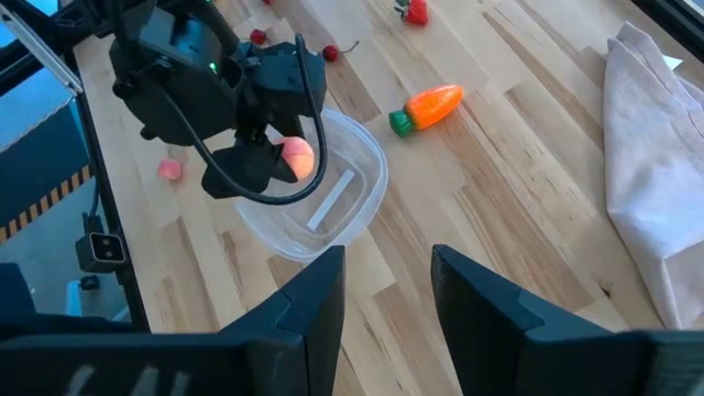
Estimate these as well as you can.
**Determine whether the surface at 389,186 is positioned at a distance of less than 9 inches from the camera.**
Nope

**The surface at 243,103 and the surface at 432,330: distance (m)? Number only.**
0.295

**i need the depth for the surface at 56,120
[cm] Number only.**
181.9

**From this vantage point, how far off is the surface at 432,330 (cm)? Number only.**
38.4

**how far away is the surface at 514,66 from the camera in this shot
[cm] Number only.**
44.1

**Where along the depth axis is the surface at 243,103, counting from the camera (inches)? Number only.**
10.9

